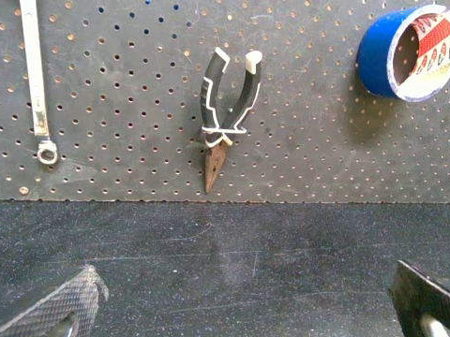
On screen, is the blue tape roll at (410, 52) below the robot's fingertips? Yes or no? no
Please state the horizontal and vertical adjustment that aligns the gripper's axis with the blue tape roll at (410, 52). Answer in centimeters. right 17.7 cm; up 3.9 cm
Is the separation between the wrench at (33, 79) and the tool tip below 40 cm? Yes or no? yes
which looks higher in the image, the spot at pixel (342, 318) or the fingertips the fingertips
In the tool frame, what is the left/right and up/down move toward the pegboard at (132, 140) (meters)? left 0.126 m; down 0.043 m
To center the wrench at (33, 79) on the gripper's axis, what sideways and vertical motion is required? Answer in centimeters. left 19.8 cm; up 2.6 cm
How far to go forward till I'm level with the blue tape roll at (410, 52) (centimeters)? about 30.8 cm
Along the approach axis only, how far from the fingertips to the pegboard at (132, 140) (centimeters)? about 22.5 cm
